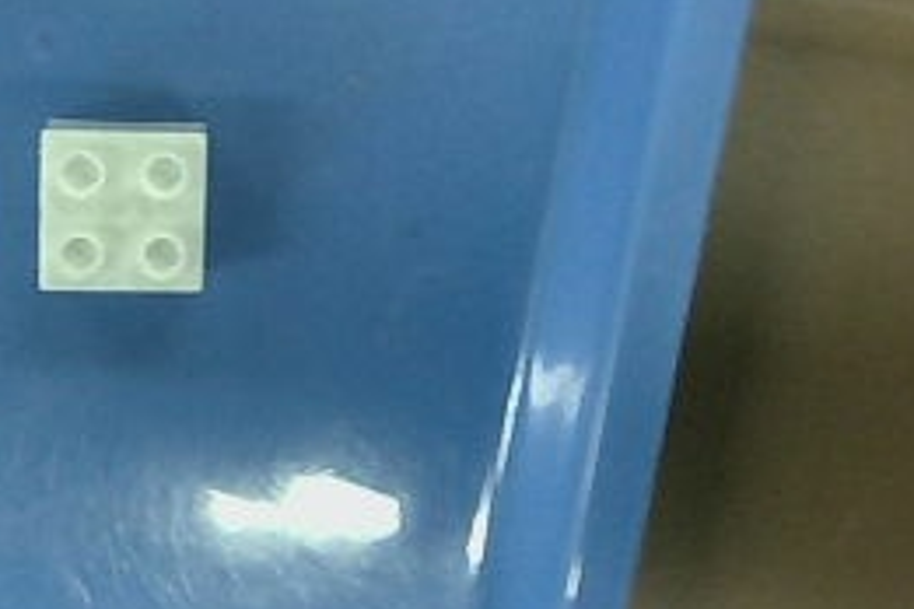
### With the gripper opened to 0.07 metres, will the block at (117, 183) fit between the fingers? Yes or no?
yes

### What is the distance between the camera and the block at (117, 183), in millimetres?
I'd say 319 millimetres.

